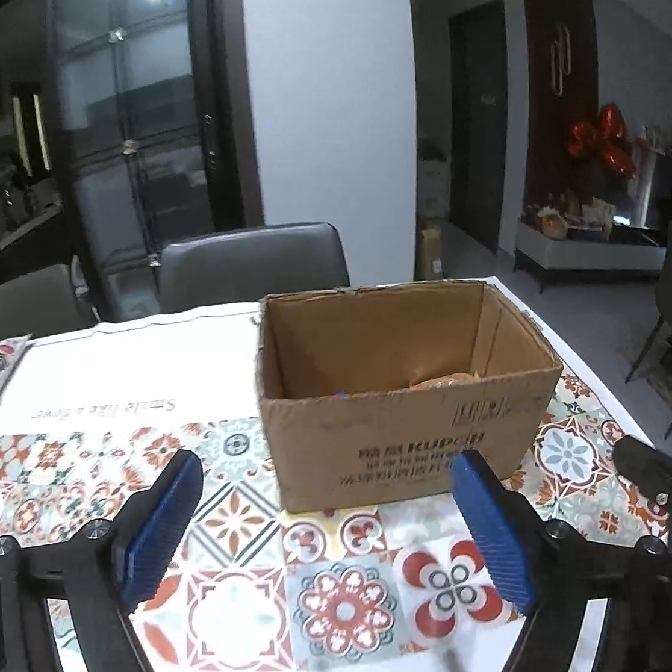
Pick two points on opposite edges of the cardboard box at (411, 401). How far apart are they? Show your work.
Actual span ≈ 20.1 cm
Edges: (400, 285), (421, 495)
Span in pixels = √((421 − 400)² + (495 − 285)²) = 211 px
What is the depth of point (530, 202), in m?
2.105
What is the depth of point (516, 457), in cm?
30.6
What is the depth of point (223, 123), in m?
1.143
